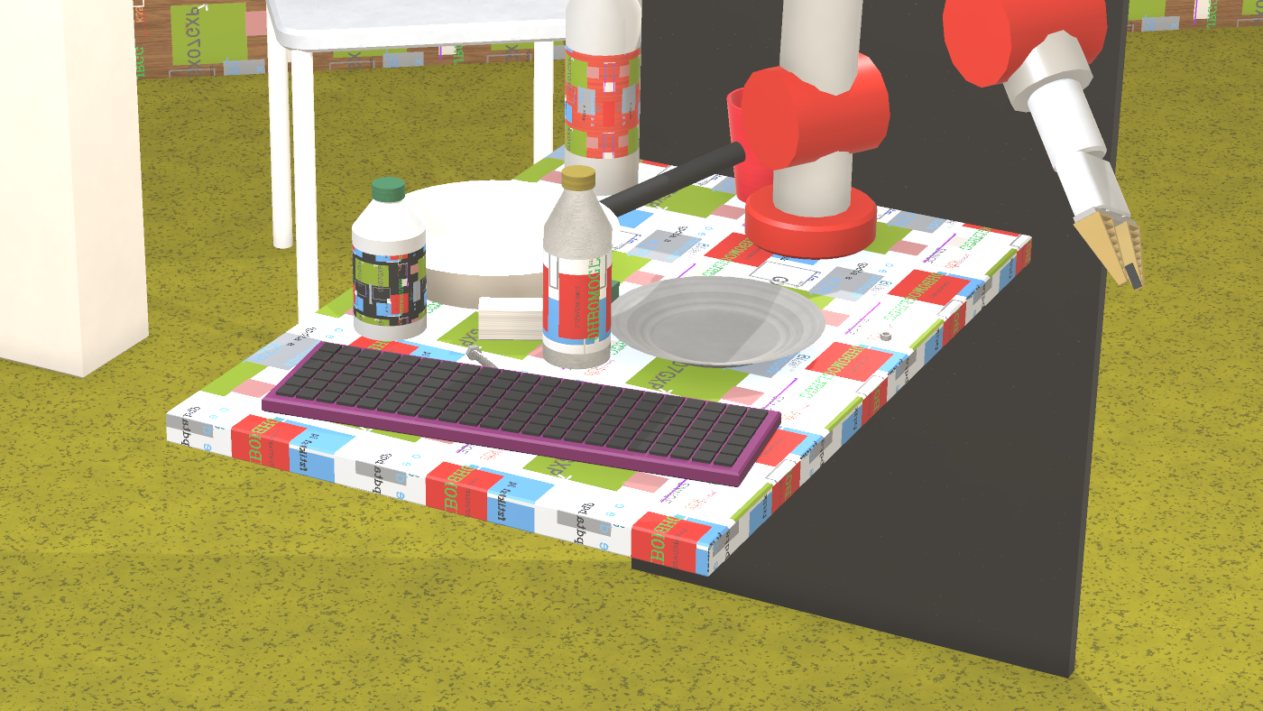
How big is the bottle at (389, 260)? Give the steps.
Physical size ≈ 15.1 cm
Edges: (389, 177), (389, 340)
Apparent size = 340 − 177 = 163 px
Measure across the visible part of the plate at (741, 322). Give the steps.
Physical size ≈ 19.6 cm
Edges: (611, 322), (825, 322)
Apparent size = 825 − 611 = 214 px
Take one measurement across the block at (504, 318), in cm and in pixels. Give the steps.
Physical size ≈ 5.9 cm
Edges: (478, 318), (542, 318)
Apparent size = 542 − 478 = 64 px
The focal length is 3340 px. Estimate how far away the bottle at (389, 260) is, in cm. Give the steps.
Distance = focal length × physical size / apparent size = 3340 × 15.1 / 163 = 309.4 cm
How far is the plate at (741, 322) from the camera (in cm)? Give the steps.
Distance = focal length × physical size / apparent size = 3340 × 19.6 / 214 = 305.9 cm
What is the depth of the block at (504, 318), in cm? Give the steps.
Distance = focal length × physical size / apparent size = 3340 × 5.9 / 64 = 307.9 cm
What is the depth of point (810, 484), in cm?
378.4
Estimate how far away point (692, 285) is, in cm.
313.9
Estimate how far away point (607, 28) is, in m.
3.314
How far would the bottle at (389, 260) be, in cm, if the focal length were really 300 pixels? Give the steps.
Distance = focal length × physical size / apparent size = 300 × 15.1 / 163 = 27.8 cm
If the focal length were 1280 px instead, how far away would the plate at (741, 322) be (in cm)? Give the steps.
Distance = focal length × physical size / apparent size = 1280 × 19.6 / 214 = 117.2 cm
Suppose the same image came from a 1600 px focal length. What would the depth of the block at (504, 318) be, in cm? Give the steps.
Distance = focal length × physical size / apparent size = 1600 × 5.9 / 64 = 147.5 cm
